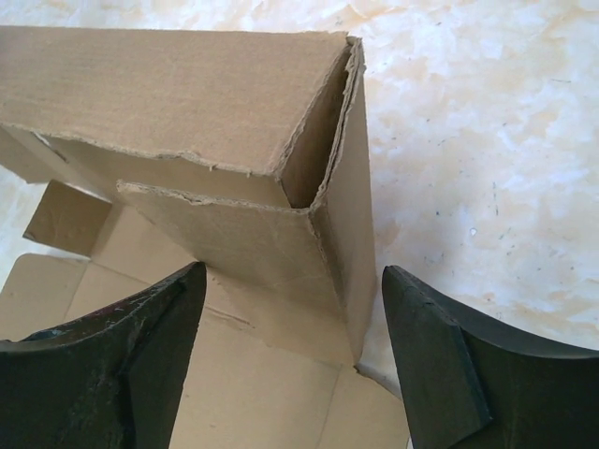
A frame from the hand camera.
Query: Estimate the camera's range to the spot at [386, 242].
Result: about 26.3cm
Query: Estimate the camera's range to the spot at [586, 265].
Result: about 22.3cm
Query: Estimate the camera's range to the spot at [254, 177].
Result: about 8.6cm
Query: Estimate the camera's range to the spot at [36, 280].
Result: about 35.1cm
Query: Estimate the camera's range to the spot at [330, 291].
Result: about 13.3cm
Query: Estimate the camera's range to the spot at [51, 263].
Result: about 35.2cm
